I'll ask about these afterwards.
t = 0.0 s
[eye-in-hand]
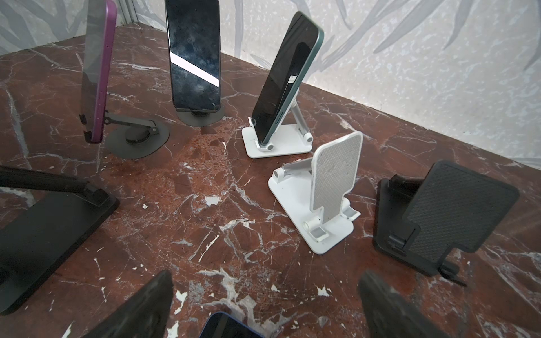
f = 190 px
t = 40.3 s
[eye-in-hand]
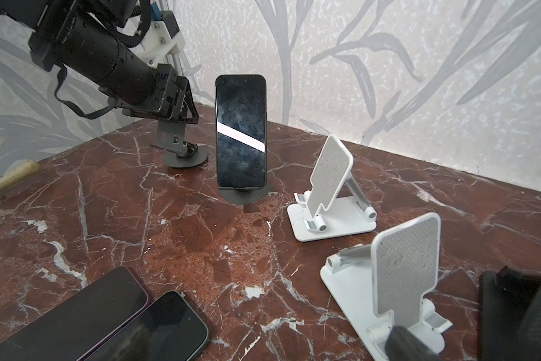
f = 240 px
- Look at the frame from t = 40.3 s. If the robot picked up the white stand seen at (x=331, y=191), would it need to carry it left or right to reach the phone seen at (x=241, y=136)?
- Left
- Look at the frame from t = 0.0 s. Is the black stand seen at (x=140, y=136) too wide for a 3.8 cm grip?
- Yes
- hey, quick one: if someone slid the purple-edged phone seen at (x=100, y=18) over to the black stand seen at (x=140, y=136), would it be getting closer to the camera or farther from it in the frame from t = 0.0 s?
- Farther
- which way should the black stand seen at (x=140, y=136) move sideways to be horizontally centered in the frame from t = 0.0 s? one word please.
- Right
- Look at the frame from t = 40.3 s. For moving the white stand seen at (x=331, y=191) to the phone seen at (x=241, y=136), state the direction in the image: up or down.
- Up
